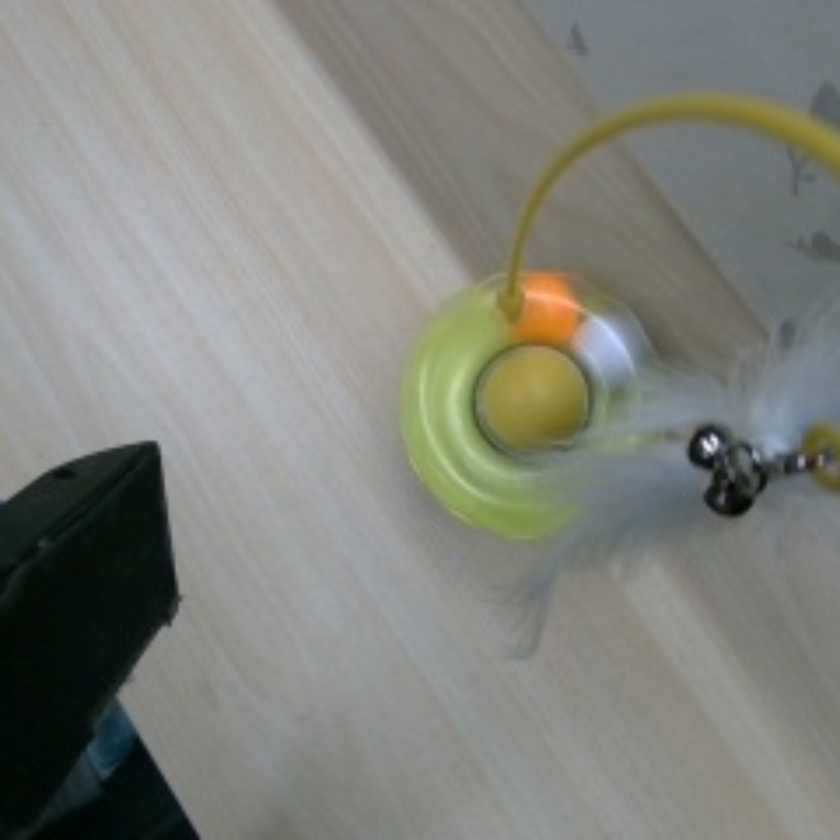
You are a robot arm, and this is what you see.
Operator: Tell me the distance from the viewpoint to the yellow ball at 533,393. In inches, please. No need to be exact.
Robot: Maybe 9 inches.
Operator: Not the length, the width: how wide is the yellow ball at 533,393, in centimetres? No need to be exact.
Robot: 3 centimetres or so.
